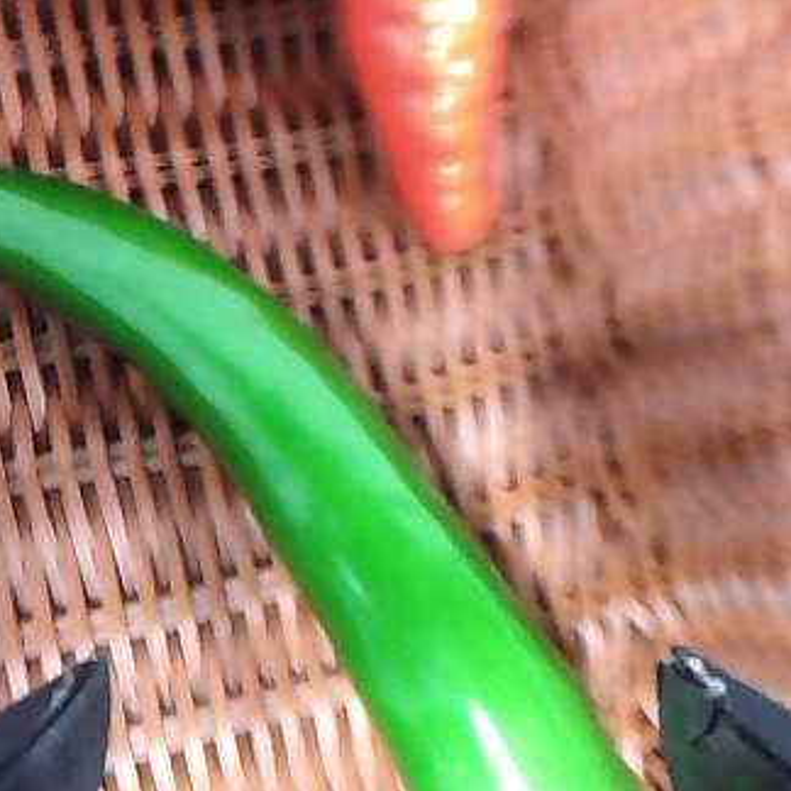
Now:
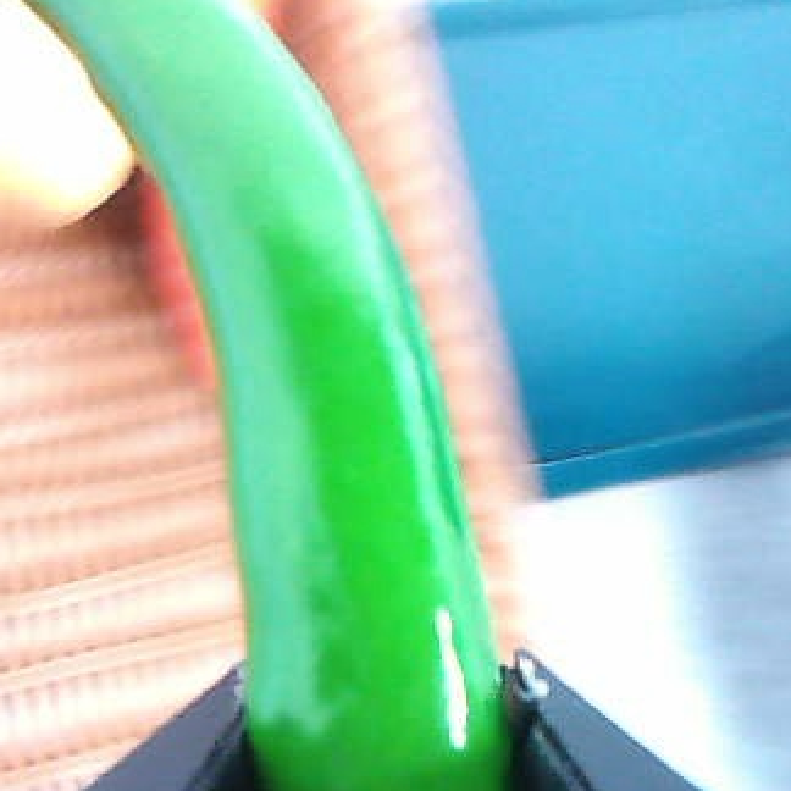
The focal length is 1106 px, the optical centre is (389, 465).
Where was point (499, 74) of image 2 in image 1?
out of view
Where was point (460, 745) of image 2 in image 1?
moved
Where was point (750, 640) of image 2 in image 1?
out of view
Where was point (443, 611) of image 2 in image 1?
moved
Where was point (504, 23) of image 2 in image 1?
out of view
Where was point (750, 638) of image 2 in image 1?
out of view
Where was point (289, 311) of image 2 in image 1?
moved
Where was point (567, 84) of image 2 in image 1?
out of view
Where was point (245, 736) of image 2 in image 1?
on the gripper
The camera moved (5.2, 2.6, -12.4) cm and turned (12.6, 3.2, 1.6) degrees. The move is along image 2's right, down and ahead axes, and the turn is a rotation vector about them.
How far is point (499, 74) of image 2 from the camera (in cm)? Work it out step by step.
In image 1: out of view, so can't triangulate
Depth ≈ 36.2 cm
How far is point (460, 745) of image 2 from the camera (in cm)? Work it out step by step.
In image 1: it moved, so can't triangulate
Depth ≈ 10.3 cm
